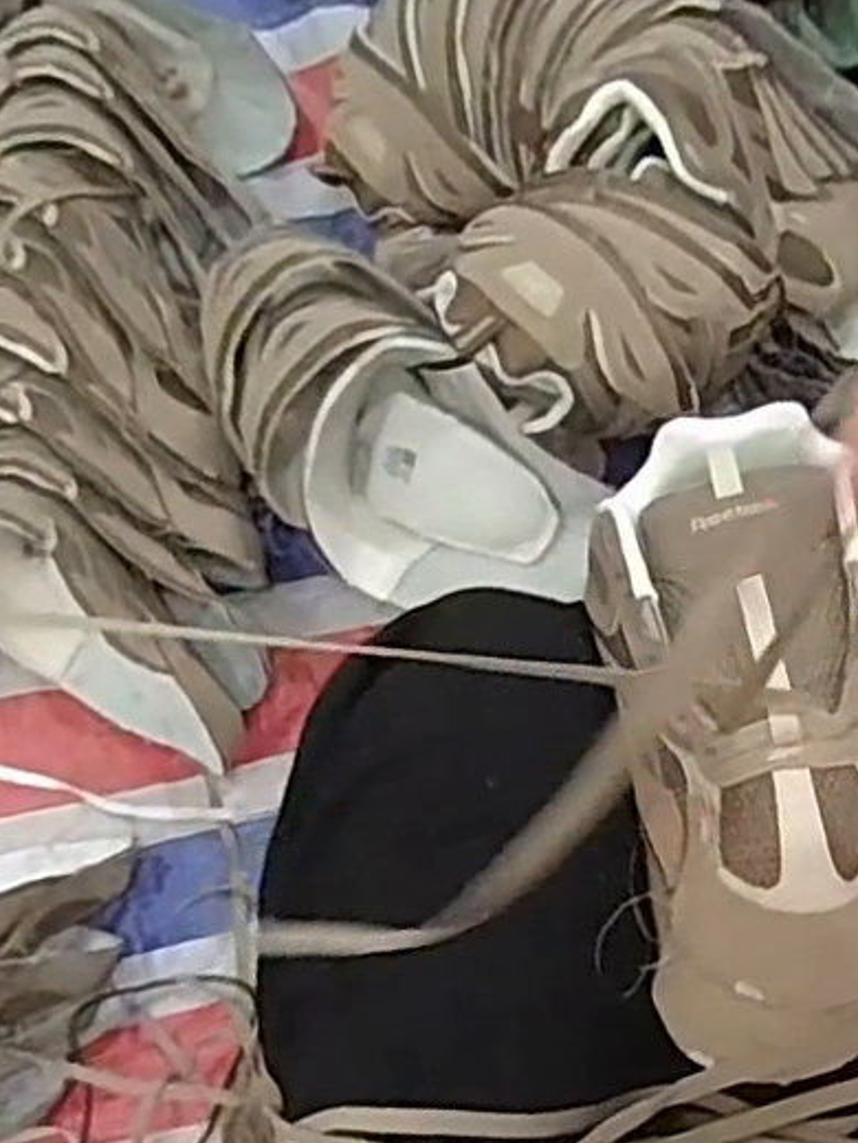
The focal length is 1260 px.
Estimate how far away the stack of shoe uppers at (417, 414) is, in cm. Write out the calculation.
Opposite edges: (220, 261), (571, 603)
Real span ≈ 30.9 cm
Span in the image = √((571 − 220)² + (603 − 261)²) = 490 px
Depth = focal length × real span ÷ span in the image = 1260 × 30.9 ÷ 490 = 79.5 cm
